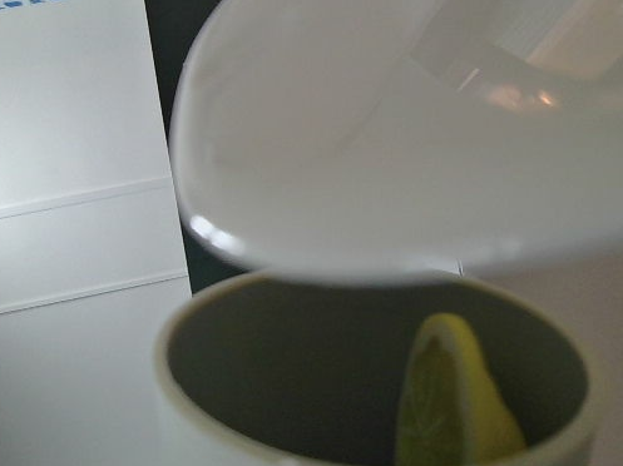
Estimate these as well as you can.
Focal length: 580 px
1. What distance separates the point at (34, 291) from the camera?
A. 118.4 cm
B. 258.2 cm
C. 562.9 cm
B
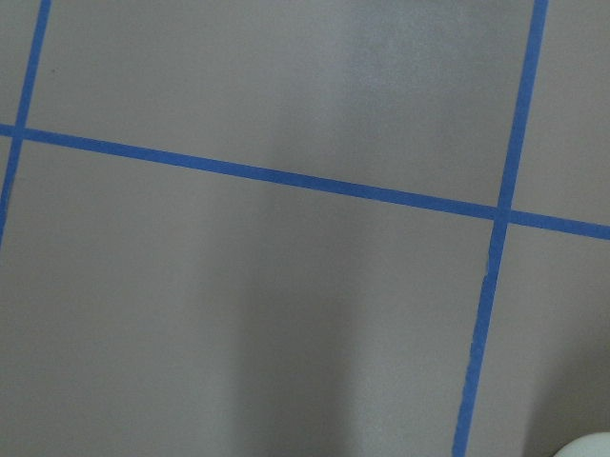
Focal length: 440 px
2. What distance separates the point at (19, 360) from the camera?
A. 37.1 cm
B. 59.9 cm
A
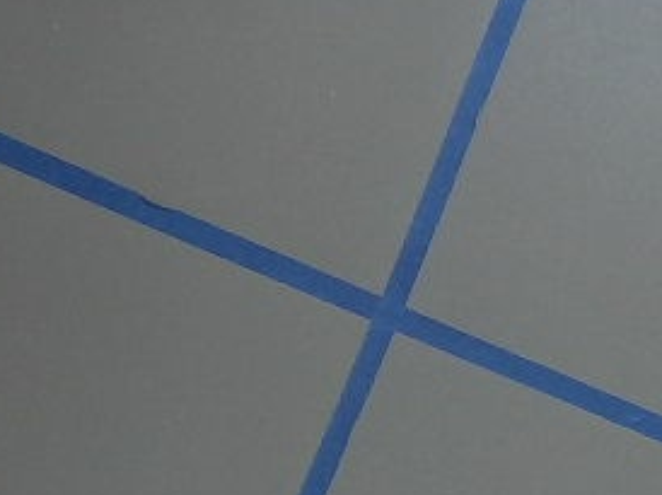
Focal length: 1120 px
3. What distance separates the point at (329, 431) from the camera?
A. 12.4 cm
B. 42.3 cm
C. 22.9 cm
B
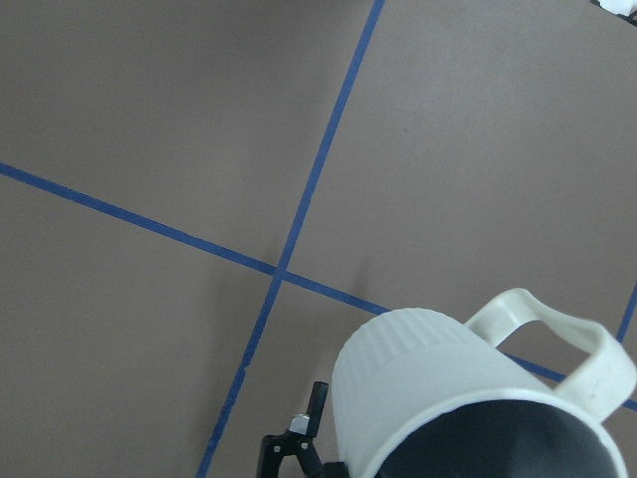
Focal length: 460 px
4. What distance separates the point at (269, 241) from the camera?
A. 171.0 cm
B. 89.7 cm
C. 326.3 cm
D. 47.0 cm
D
